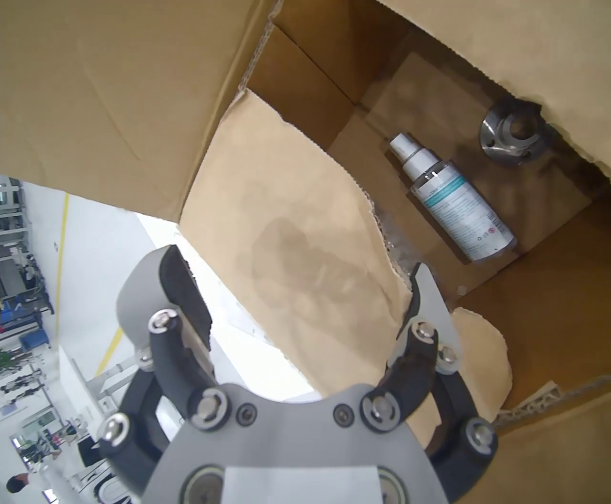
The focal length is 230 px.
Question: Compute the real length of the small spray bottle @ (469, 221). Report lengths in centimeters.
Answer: Probably 14.0 centimetres.

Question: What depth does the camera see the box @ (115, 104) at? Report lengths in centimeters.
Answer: 11.6 centimetres.

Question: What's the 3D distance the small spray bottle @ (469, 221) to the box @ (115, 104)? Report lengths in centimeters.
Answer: Roughly 26.3 centimetres in a straight line.

